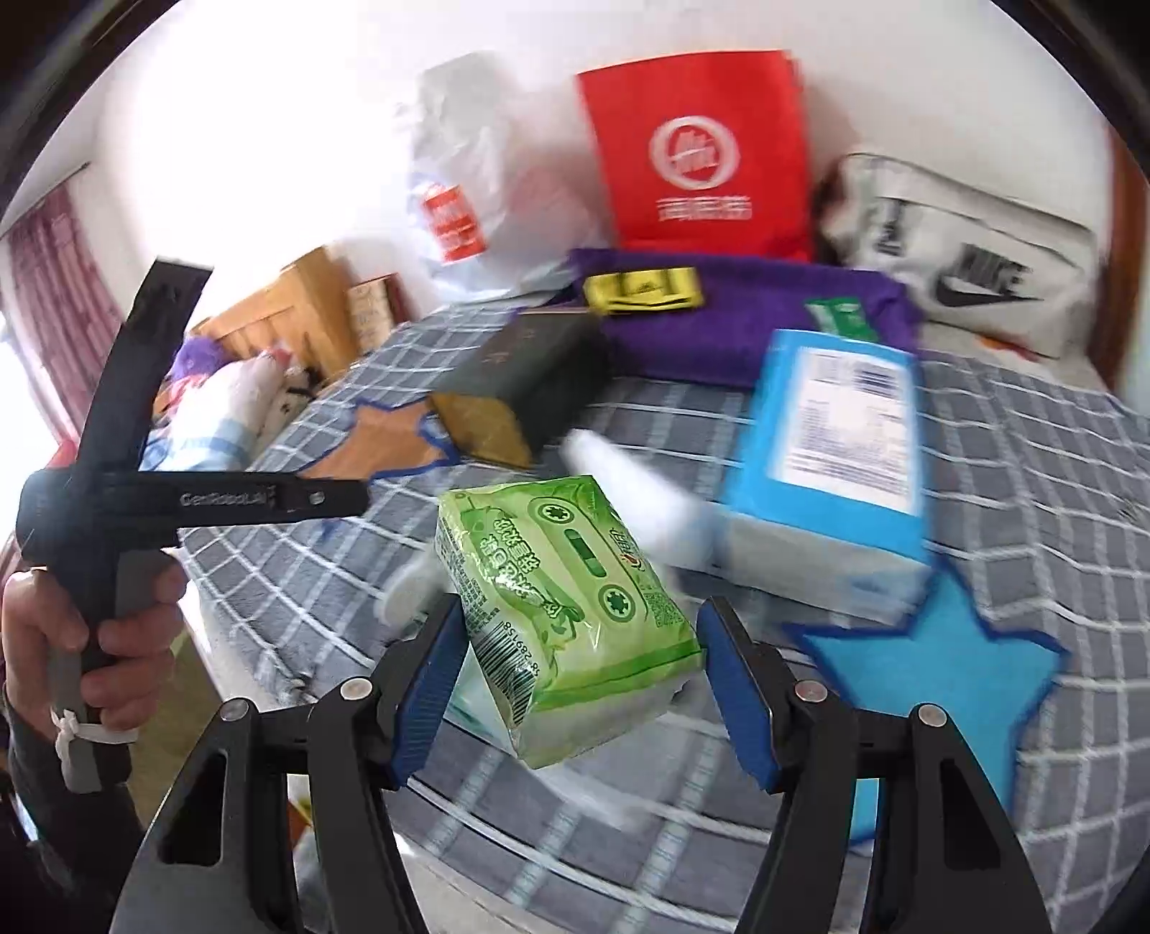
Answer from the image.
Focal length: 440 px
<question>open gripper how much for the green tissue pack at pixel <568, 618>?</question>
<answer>About 0.050 meters.</answer>
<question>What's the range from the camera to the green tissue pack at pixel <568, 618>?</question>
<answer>Close to 0.096 meters.</answer>
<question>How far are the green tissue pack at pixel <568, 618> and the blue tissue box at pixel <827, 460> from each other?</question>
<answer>roughly 0.137 meters</answer>
